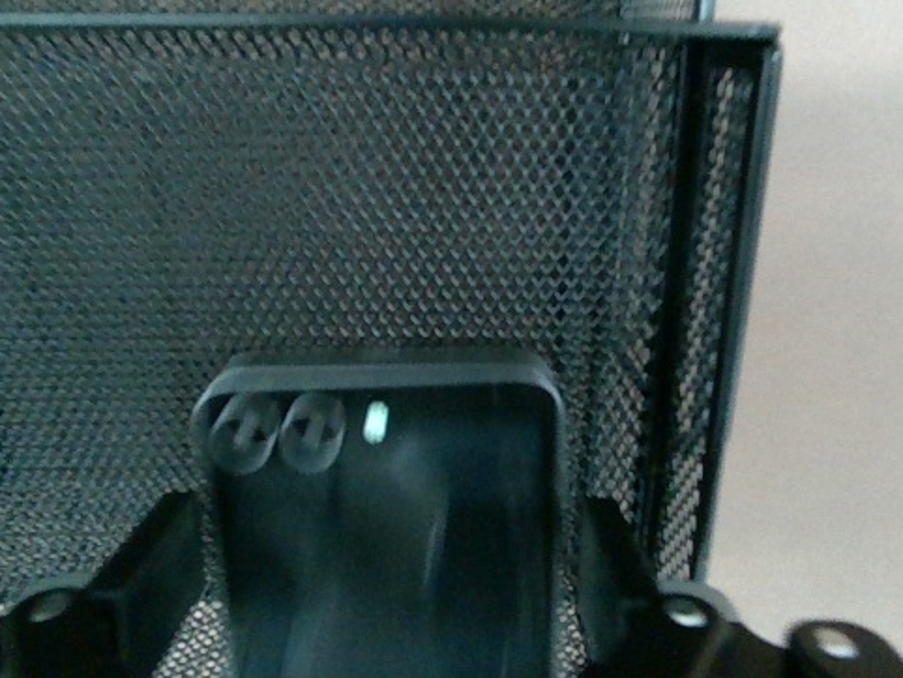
**Tell me the distance from the viewpoint to the small black flip phone. (in centimeters)**
14 cm

